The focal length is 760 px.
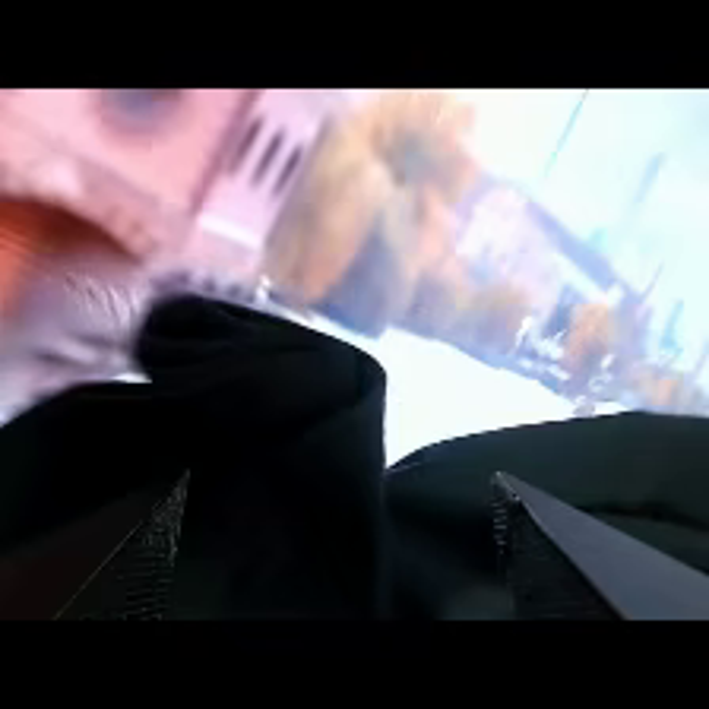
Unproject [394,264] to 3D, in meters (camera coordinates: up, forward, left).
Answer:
(0.039, 0.287, -0.024)

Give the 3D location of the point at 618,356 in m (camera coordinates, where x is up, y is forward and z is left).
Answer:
(0.006, 0.375, -0.143)

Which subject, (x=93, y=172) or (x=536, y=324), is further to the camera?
(x=536, y=324)

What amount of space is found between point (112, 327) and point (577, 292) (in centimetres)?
21.2

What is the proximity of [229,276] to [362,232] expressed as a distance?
5.4 centimetres

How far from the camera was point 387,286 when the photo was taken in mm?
289

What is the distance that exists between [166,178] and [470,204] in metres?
0.123

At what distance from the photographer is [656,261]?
1.209ft

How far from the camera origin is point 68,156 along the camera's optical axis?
216mm

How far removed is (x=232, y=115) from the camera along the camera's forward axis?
23.7 centimetres

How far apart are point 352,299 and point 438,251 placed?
0.137ft

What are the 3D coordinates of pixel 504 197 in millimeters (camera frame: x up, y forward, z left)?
(69, 305, -70)

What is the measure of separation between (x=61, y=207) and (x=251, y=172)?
6.1cm

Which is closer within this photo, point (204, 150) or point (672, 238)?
point (204, 150)

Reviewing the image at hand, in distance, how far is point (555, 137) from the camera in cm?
30.9

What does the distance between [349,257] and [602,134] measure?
132 mm

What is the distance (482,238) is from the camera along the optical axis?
1.005 feet

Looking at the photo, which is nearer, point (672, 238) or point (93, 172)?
point (93, 172)

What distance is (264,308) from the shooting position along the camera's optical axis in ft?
0.862

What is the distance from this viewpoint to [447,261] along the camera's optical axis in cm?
30.1

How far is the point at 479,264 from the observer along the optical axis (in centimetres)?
30.9
